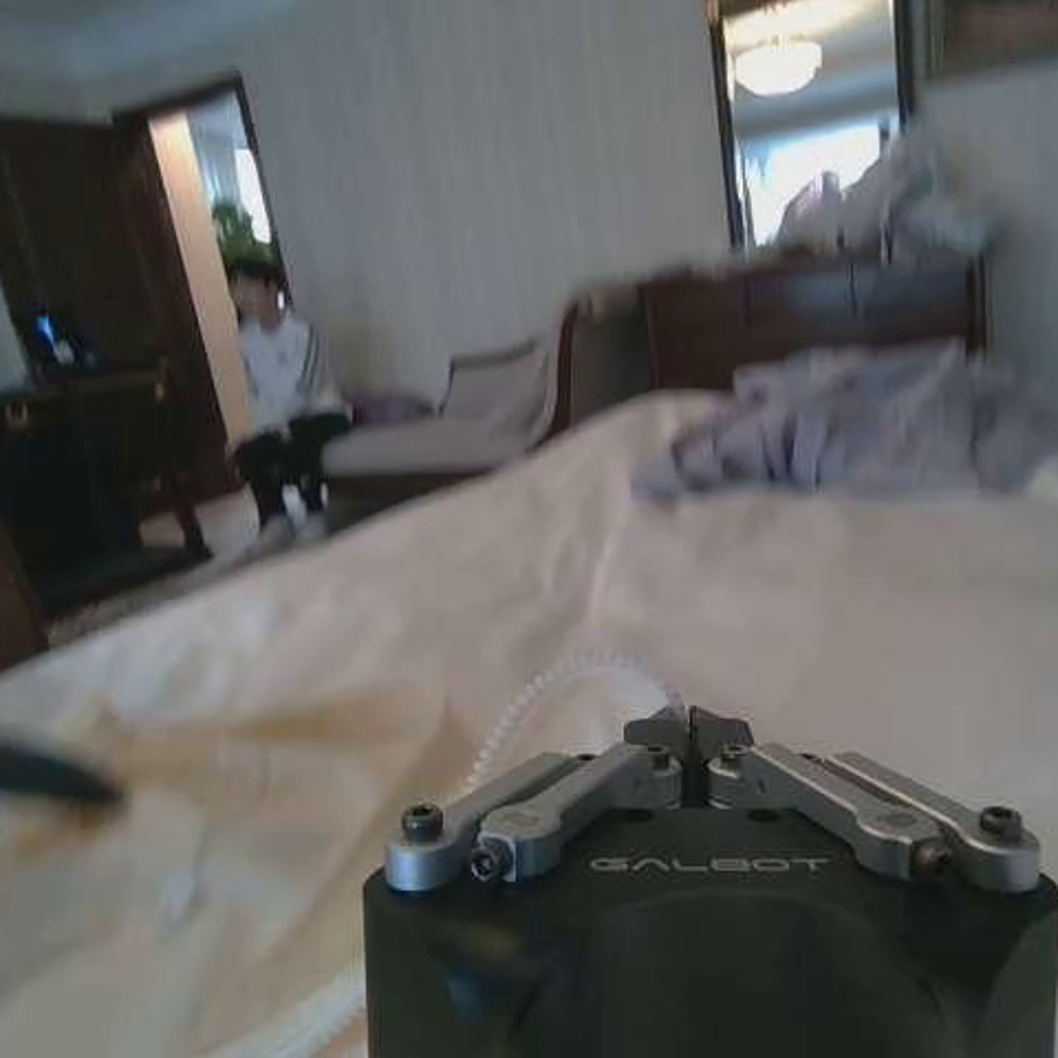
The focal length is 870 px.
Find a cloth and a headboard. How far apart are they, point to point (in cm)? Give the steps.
Cloth: pixel (287, 369), depth ≈ 367.2 cm
Headboard: pixel (715, 325), depth ≈ 303.2 cm
Difference across the image ≈ 176.7 cm
Depth difference = 367.2 - 303.2 = 64.0 cm
Distance = √(difference across the image² + depth difference²) = √(176.7² + 64.0²) = 187.9 cm
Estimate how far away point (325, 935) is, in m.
0.330
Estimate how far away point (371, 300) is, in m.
4.183
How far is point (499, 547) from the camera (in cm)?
83.7
